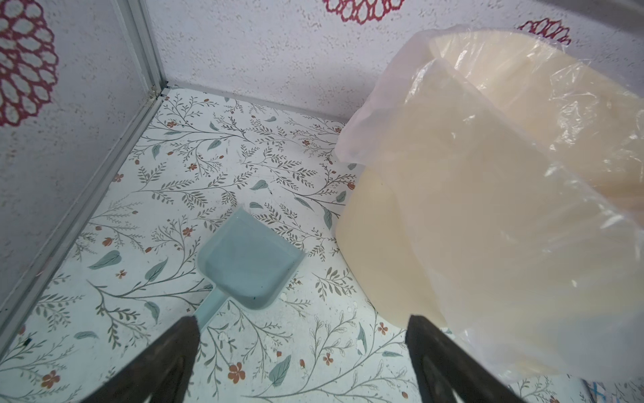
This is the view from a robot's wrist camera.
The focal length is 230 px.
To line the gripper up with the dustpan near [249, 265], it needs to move 7.1 cm to the left.
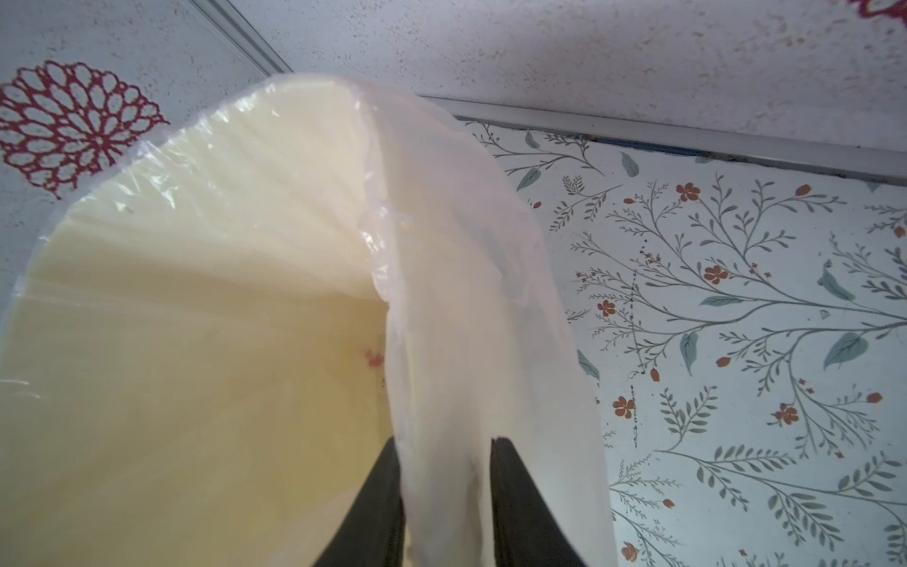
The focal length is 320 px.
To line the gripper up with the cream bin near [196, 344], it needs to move 16.0 cm to the left.
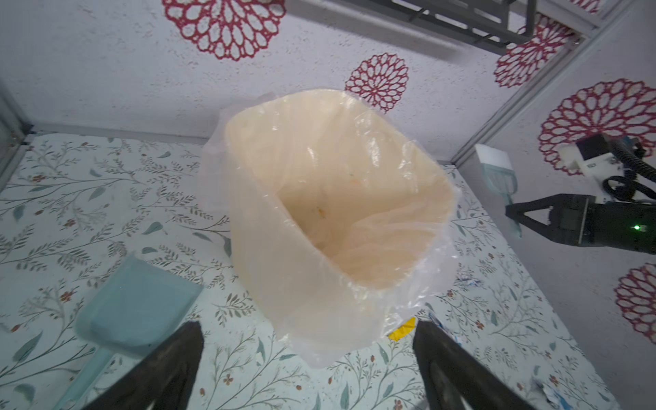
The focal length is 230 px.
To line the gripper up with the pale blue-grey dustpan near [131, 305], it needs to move 25.0 cm to the left.
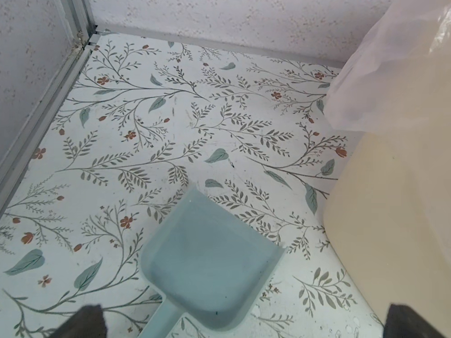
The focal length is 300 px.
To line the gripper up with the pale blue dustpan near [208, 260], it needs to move 3.5 cm to the left.
